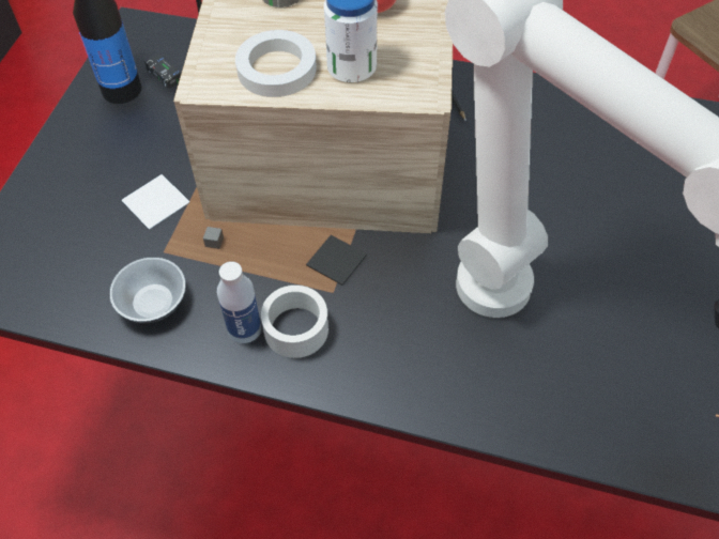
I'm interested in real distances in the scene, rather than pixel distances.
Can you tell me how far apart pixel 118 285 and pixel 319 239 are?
32.7 centimetres

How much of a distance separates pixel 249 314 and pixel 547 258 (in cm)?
48.0

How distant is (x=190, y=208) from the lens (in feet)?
4.492

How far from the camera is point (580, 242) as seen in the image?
4.338 feet

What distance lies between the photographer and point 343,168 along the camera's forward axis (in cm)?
121.9

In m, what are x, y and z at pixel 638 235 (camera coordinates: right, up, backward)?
(0.443, 0.054, -1.328)

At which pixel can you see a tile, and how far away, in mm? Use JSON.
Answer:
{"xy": [336, 260], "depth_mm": 1301}

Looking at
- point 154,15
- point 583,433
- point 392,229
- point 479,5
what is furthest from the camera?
point 154,15

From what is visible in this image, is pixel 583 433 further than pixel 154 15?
No

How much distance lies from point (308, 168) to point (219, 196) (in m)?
0.167

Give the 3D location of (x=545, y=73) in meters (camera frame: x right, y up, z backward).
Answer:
(0.199, 0.211, -0.893)

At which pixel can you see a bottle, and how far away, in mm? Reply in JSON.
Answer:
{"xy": [238, 304], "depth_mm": 1133}

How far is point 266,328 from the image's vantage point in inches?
46.49

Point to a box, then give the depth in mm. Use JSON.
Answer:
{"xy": [163, 71], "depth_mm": 1528}

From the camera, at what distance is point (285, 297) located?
122.5 centimetres

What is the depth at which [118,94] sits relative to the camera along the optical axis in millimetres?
1492

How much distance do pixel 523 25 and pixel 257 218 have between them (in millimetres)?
603

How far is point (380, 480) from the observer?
201.5cm

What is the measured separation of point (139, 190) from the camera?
138.8cm
